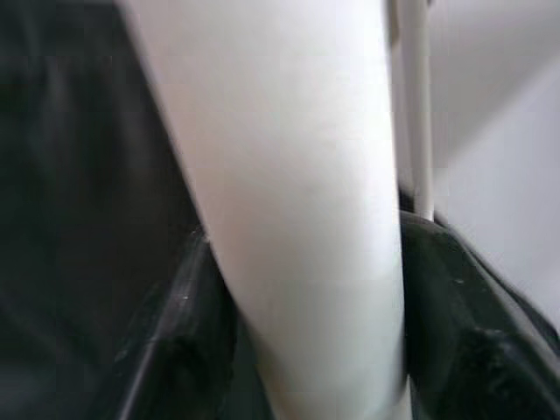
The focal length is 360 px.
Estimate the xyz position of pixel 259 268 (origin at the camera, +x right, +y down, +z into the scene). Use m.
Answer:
(-0.004, 0.010, 0.059)

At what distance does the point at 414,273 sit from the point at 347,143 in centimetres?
3.0

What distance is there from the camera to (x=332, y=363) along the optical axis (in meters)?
0.064

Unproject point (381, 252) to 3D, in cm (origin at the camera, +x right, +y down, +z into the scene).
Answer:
(1.7, 0.7, 6.0)

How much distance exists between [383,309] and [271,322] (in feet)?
0.065

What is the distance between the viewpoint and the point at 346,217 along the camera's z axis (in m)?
0.056

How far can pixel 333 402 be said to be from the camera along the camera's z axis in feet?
0.225

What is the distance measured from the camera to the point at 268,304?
0.062m

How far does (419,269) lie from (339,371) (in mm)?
24

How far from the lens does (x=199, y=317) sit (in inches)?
2.32

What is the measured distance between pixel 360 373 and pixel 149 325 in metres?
0.039

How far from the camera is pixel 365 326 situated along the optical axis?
0.062 metres

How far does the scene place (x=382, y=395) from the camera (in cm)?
6.9

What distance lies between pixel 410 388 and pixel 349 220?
1.59 inches

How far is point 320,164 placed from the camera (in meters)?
0.054

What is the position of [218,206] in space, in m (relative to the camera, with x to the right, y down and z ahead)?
(-0.010, 0.000, 0.058)

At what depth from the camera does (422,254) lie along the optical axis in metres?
0.067
